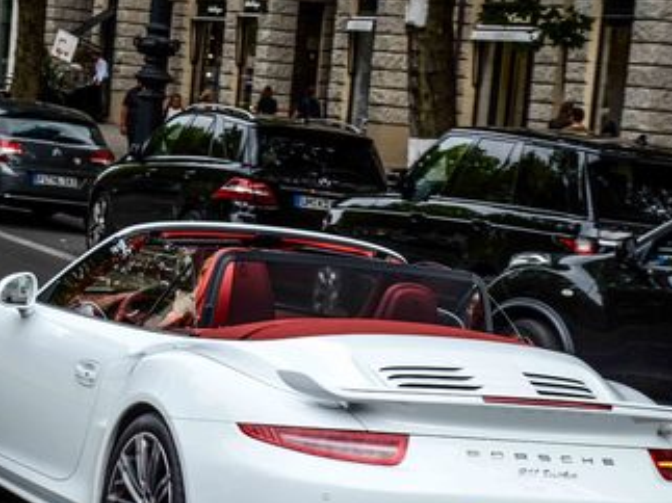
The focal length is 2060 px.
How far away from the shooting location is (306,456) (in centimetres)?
587

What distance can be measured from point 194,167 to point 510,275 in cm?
744

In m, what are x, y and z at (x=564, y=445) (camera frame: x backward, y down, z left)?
(-6.10, 0.58, -0.68)

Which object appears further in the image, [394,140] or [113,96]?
[113,96]

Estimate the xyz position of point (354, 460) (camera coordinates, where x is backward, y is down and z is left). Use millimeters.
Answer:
(-5867, 597, -53)

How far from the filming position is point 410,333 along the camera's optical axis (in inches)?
265

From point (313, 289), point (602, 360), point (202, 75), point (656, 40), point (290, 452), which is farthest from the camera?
point (202, 75)

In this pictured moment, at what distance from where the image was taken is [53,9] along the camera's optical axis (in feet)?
214

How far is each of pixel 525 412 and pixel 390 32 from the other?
34864mm

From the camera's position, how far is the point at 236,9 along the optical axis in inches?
1982

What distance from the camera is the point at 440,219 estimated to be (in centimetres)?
1531

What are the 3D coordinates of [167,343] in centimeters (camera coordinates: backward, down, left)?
(-667, 30, 54)

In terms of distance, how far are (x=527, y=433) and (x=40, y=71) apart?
113 ft

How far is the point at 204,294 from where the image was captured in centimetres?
689

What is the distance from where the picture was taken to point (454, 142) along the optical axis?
1564cm

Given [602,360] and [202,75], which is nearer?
[602,360]

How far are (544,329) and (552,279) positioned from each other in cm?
32

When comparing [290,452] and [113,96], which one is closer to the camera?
[290,452]

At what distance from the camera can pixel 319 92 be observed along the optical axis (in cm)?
4772

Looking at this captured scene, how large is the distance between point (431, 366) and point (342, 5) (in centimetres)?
3817

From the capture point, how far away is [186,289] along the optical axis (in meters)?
7.04

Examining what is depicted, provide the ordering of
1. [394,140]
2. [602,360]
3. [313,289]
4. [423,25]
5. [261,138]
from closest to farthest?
[313,289] → [602,360] → [261,138] → [423,25] → [394,140]

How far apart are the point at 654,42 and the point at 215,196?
13.5m
